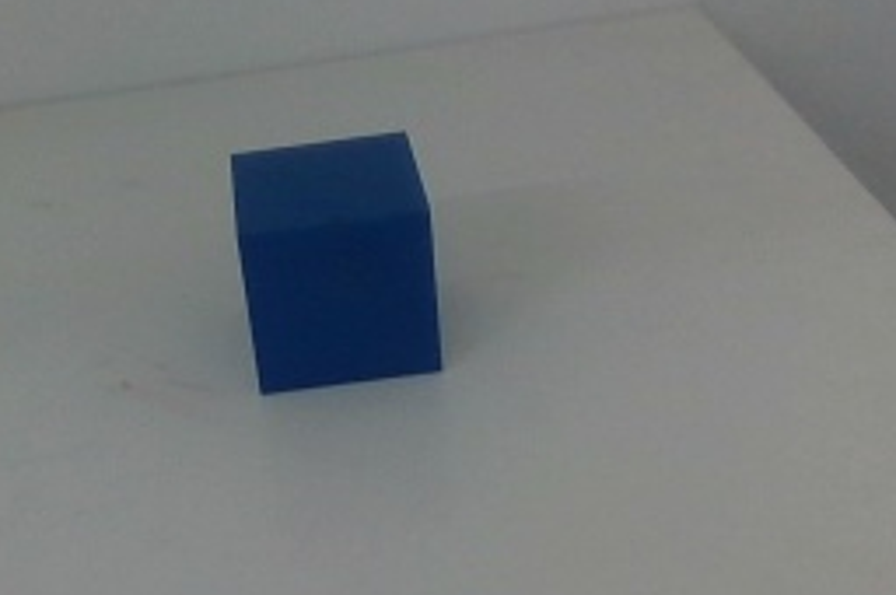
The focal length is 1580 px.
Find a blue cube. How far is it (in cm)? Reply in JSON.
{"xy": [334, 211], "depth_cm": 41.3}
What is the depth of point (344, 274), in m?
0.416
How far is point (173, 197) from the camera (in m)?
0.556
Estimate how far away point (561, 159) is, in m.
0.542
